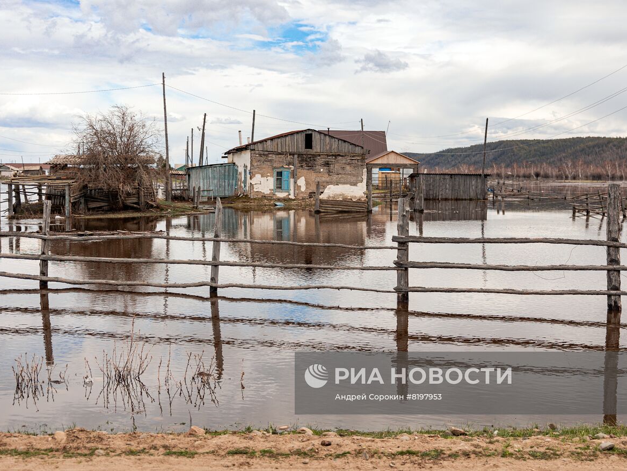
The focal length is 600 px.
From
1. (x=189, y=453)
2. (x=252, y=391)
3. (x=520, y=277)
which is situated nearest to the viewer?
(x=189, y=453)

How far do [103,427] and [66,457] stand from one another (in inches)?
38.2

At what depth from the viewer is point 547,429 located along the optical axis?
5648 mm

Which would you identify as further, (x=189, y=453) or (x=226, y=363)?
(x=226, y=363)

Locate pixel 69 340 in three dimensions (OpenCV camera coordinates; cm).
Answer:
(-347, 149, 850)

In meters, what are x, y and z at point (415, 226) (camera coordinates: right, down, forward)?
(4.71, -0.43, 28.05)

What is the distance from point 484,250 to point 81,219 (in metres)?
19.3

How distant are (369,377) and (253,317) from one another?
10.9 ft

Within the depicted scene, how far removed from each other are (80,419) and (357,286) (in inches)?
300

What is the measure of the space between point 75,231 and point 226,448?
19557 millimetres

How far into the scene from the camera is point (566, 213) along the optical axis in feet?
123

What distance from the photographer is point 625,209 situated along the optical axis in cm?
3501

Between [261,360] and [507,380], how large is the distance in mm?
3002

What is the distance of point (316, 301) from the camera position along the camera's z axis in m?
11.2

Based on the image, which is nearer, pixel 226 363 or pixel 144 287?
pixel 226 363

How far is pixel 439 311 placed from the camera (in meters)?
10.6

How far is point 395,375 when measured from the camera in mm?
7261

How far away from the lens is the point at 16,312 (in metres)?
10.1

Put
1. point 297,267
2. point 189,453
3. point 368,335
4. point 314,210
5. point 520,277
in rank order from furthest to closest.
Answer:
point 314,210 > point 520,277 > point 297,267 > point 368,335 > point 189,453

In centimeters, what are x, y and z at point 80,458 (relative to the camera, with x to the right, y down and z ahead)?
(-182, 174, 466)

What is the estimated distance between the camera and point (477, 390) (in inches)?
271

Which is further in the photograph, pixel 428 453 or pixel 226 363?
pixel 226 363

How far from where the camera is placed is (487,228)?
26.6 meters
